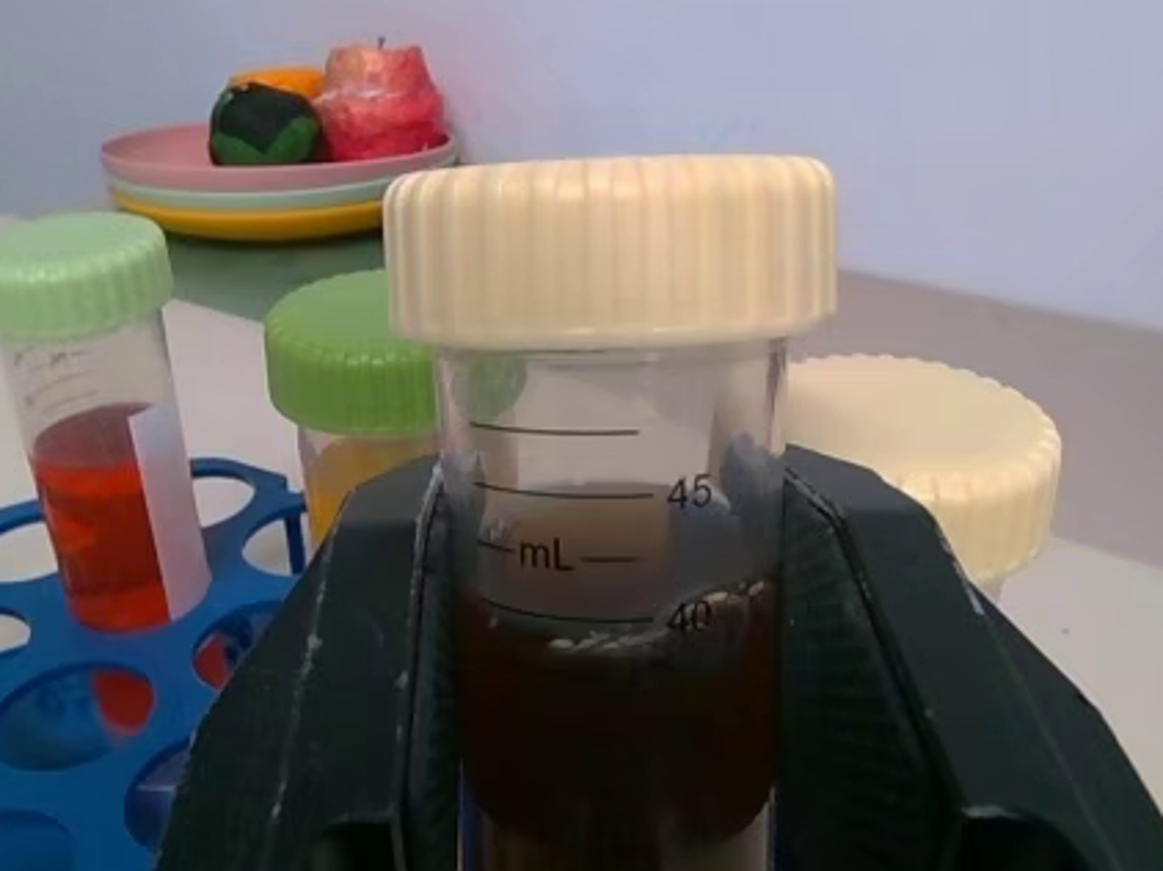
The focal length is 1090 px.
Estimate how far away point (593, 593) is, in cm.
7.6
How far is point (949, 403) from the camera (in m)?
0.130
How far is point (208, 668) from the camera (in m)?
0.195
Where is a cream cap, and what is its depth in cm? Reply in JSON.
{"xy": [954, 439], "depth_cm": 12.5}
